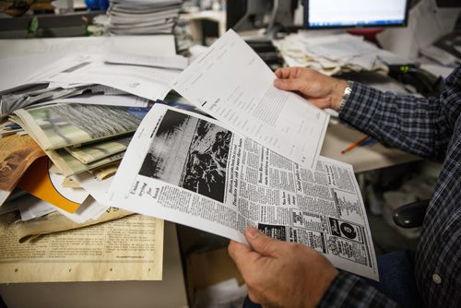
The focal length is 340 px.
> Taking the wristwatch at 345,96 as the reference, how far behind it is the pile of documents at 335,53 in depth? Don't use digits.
nineteen centimetres
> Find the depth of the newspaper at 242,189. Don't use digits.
forty-nine centimetres
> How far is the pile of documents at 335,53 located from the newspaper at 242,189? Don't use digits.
fifty-five centimetres
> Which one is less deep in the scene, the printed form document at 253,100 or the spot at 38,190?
the spot at 38,190
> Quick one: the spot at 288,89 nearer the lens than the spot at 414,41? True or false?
true
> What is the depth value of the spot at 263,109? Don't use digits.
sixty centimetres
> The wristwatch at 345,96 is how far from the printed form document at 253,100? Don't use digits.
twenty-one centimetres
